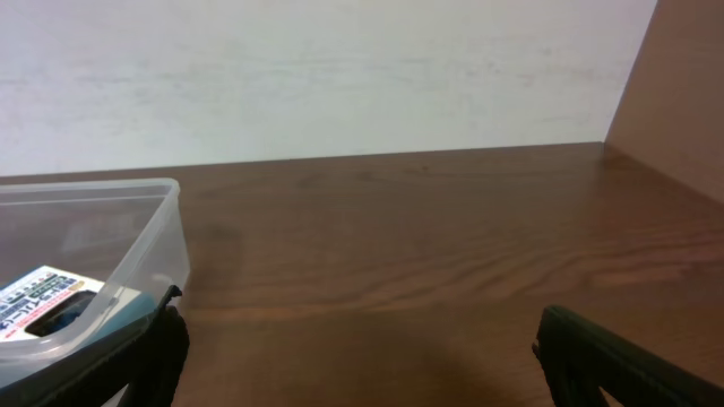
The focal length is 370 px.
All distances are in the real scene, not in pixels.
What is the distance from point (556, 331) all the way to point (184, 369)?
0.913 feet

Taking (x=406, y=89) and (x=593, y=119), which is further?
(x=593, y=119)

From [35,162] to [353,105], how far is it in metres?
0.502

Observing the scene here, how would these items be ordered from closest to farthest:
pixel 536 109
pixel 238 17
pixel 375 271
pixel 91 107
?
pixel 375 271 → pixel 238 17 → pixel 91 107 → pixel 536 109

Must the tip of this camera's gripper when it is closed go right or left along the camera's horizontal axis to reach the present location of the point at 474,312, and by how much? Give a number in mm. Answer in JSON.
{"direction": "right", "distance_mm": 103}

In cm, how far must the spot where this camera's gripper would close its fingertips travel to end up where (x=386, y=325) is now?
23.1

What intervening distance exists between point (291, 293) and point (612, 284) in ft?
1.017

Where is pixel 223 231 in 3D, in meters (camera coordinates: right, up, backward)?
(-0.161, -0.035, -0.436)

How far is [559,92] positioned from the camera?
614 mm

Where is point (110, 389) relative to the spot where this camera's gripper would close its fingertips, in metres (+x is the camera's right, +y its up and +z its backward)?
(-0.047, -0.001, 0.026)

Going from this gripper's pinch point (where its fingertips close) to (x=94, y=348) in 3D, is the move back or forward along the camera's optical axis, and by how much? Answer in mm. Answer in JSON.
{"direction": "back", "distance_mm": 26}

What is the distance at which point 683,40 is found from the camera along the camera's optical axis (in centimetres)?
52.5

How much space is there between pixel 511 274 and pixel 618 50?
18.59 inches

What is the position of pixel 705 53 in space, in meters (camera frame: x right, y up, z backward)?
(0.473, 0.202, -0.498)

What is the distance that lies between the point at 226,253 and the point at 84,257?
146 mm

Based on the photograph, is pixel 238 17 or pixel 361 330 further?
pixel 238 17

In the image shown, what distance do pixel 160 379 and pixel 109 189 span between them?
30.7 centimetres

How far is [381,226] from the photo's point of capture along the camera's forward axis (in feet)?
1.455

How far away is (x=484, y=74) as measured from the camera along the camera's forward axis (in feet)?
1.912

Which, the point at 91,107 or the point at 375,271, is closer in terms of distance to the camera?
the point at 375,271

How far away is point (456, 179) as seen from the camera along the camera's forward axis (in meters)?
0.550

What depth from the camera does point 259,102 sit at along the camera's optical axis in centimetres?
55.9

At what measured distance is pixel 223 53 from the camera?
51.7 centimetres

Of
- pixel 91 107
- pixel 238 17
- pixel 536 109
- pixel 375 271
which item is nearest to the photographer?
pixel 375 271

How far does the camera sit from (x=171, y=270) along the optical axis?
321mm

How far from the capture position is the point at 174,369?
0.300 ft

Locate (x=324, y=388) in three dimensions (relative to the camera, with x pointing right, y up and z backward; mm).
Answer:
(-25, -135, -264)
